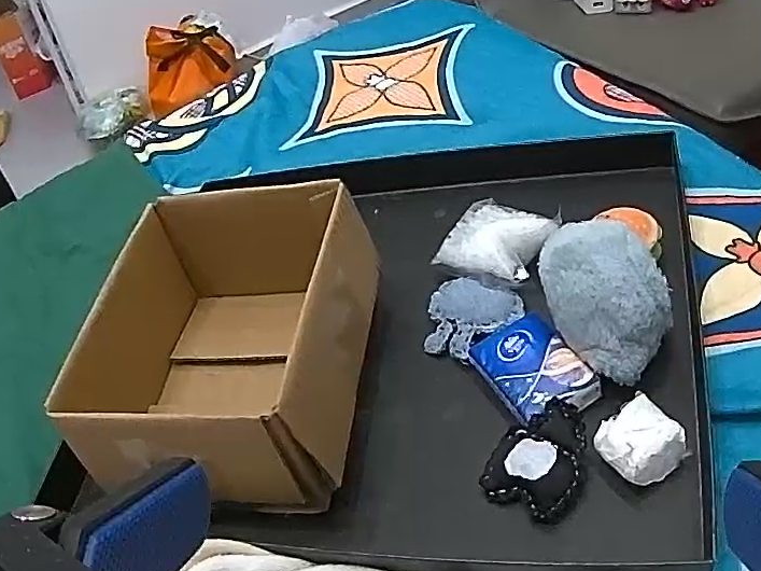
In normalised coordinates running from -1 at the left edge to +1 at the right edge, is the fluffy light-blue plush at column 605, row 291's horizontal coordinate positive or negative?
positive
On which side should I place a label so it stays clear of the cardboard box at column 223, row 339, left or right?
right
